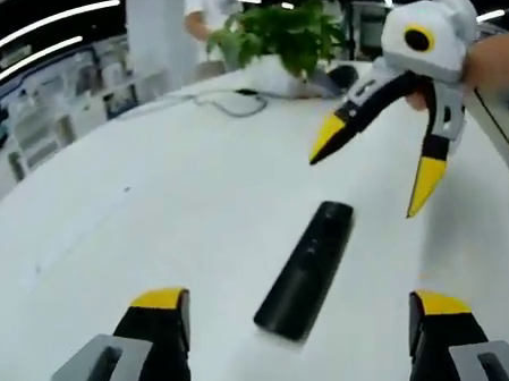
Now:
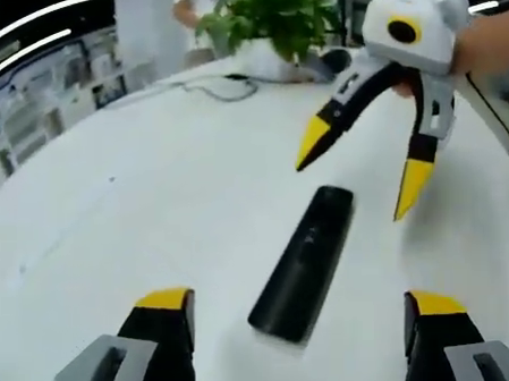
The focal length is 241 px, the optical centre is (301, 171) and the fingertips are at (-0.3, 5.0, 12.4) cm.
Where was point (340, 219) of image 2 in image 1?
[340, 232]
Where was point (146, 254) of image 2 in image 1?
[155, 261]
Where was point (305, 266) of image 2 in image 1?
[307, 273]
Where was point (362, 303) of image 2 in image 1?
[361, 307]
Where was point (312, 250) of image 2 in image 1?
[313, 259]
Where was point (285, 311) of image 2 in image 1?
[287, 312]
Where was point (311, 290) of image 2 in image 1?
[311, 295]
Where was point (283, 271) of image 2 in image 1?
[287, 278]
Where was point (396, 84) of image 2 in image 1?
[409, 93]
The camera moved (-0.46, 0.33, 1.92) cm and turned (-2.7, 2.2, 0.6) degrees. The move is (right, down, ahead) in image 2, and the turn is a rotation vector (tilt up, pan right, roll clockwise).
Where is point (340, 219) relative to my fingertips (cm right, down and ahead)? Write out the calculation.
Match in image 1: (340, 232)
Lens distortion: small
Corrected for the turn = (340, 232) rotated by (2.7, -2.2, -0.6) degrees = (331, 219)
Disparity in x = 331 - 340 = -9 px, too small to triangulate
Depth by eye ≈ 20.3 cm
Right of the camera = (x - centre x) · depth / focal length = (340 - 301) · 20.3 / 241 = 3.3 cm
Down from the camera = (y - centre y) · depth / focal length = (219 - 171) · 20.3 / 241 = 4.0 cm
From the fingertips = (right, down, depth) - fingertips = (3.3, 4.0, 20.3) - (-0.3, 5.0, 12.4) = (3.6, -1.0, 7.9) cm
Would the fingertips close on that exact spot? no
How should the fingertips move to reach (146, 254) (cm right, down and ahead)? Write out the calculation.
Match in image 1: (155, 261)
Lens distortion: too large to triangulate
Depth by eye ≈ 17.8 cm
Right of the camera ≈ -14.2 cm
Down from the camera ≈ 7.6 cm
From the fingertips = (right, down, depth) - fingertips = (-14.2, 7.6, 17.8) - (-0.3, 5.0, 12.4) = (-13.9, 2.6, 5.4) cm
Would the fingertips close on that exact spot? no
